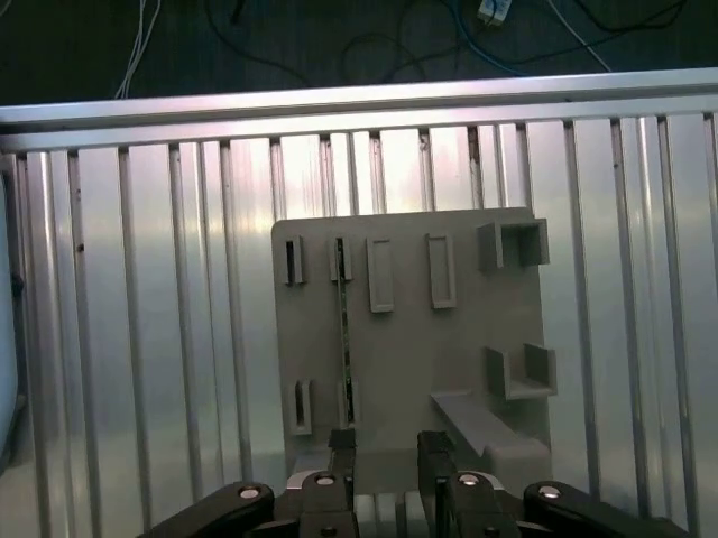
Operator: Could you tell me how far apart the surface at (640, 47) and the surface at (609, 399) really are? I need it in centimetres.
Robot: 129.2 centimetres
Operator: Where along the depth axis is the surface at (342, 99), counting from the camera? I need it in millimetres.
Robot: 352 millimetres
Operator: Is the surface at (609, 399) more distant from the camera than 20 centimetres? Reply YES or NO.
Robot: YES
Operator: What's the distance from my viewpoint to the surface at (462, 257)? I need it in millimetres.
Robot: 347 millimetres
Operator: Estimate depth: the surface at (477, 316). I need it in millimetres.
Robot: 347 millimetres
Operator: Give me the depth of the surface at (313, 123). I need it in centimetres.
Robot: 35.2 centimetres
